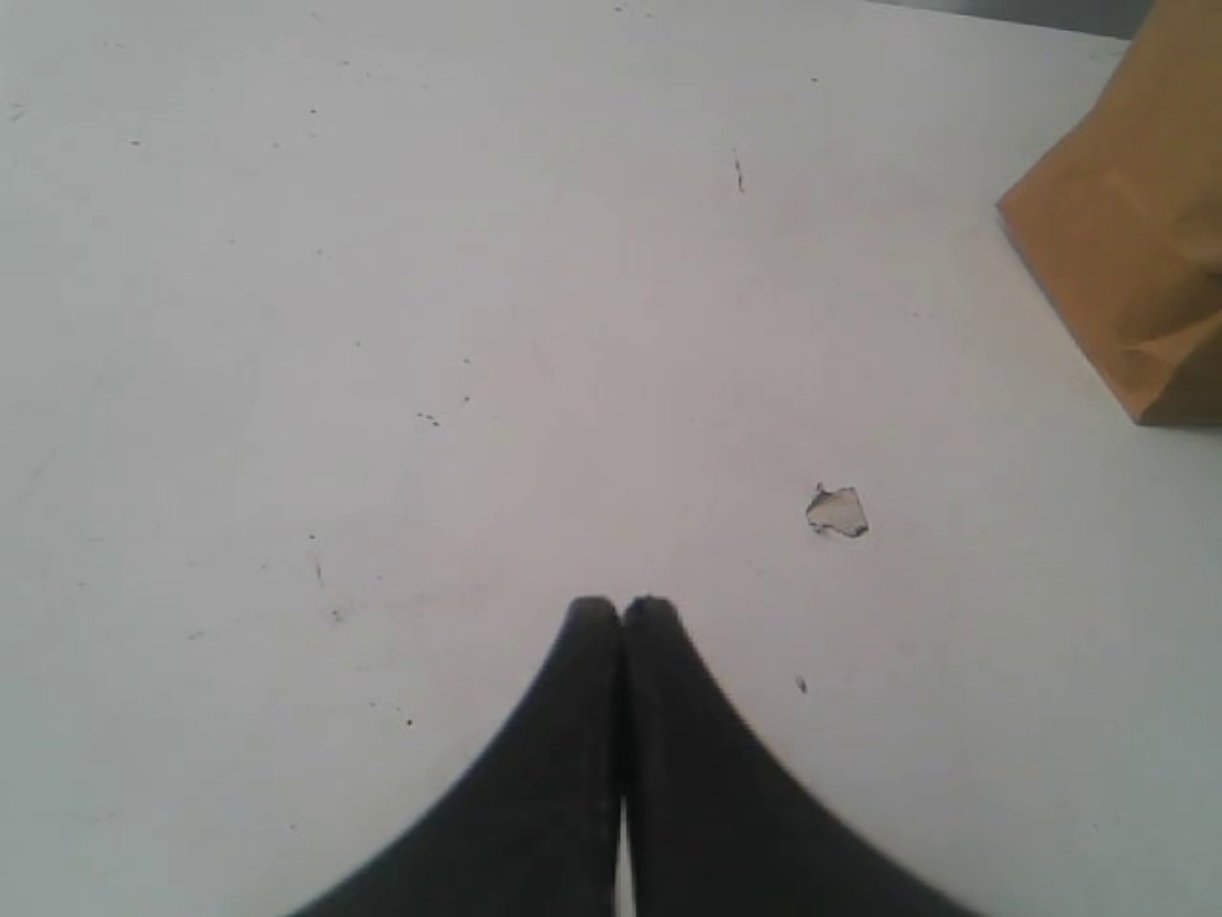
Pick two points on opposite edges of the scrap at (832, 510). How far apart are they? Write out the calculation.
Physical size ~ 1.9 cm
Edges: (807, 507), (864, 514)
Size in pixels = sqrt((864 - 807)**2 + (514 - 507)**2) = 57 px
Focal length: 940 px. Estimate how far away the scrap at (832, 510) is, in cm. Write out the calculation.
Distance = focal length * physical size / size in pixels = 940 * 1.9 / 57 = 31.3 cm
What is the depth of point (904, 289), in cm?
41.5
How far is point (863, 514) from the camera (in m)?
0.32
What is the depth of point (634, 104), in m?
0.51
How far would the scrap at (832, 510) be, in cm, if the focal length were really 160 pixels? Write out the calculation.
Distance = focal length * physical size / size in pixels = 160 * 1.9 / 57 = 5.3 cm
